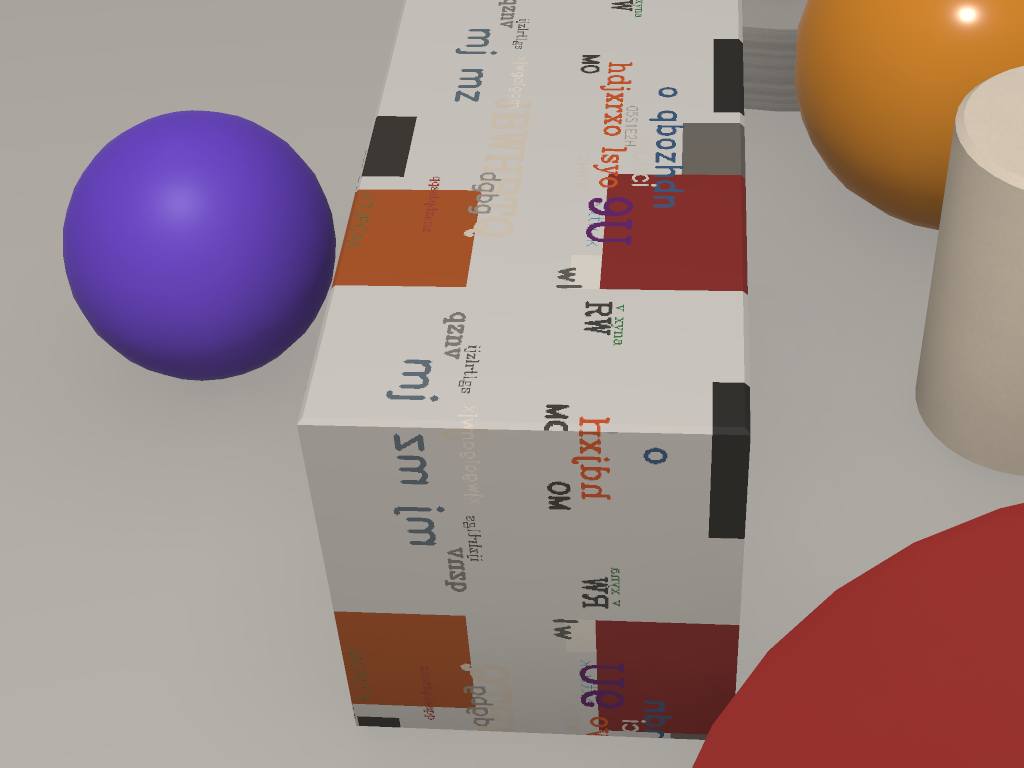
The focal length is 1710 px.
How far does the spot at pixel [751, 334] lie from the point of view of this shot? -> approximately 0.376 m
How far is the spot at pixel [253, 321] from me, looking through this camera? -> approximately 0.345 m
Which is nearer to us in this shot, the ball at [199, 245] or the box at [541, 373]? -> the box
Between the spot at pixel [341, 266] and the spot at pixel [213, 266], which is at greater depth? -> the spot at pixel [213, 266]
